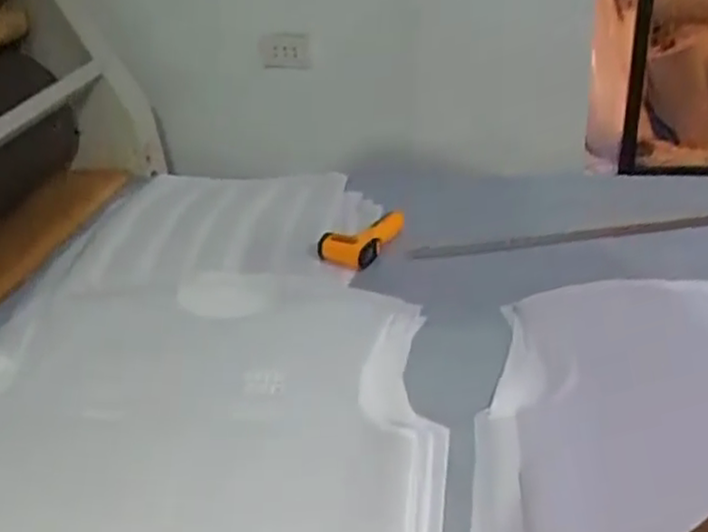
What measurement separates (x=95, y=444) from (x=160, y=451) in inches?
3.07

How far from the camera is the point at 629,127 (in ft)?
8.24

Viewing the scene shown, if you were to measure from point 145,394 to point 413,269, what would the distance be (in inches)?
16.41

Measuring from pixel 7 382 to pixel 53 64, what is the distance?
27.69 inches

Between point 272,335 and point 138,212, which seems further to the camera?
point 138,212

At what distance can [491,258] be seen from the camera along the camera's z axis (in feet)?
3.61

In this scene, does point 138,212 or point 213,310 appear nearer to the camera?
point 213,310

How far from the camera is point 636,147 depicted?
2.59m

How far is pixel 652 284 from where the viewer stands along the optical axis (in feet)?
3.20

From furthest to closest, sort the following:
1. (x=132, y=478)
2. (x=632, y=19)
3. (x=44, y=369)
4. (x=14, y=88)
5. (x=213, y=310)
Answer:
(x=632, y=19) > (x=14, y=88) > (x=213, y=310) > (x=44, y=369) > (x=132, y=478)

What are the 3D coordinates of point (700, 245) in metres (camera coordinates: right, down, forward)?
(0.533, -0.032, 1.087)

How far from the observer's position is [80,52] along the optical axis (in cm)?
136.4

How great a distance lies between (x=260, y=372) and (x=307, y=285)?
177 mm

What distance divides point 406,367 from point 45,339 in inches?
18.83

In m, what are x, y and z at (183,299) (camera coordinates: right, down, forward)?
(-0.244, 0.048, 1.027)

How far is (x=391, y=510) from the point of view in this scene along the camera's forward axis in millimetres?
728

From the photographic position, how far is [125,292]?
41.94 inches

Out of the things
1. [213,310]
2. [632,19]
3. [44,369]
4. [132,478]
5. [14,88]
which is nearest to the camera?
[132,478]

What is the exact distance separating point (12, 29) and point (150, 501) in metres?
0.83

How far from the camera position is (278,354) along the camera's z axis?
960mm

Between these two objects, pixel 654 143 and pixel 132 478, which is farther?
pixel 654 143

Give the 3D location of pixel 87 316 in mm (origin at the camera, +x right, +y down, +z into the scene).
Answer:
(-370, 70, 997)

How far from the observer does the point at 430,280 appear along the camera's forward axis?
3.464 ft
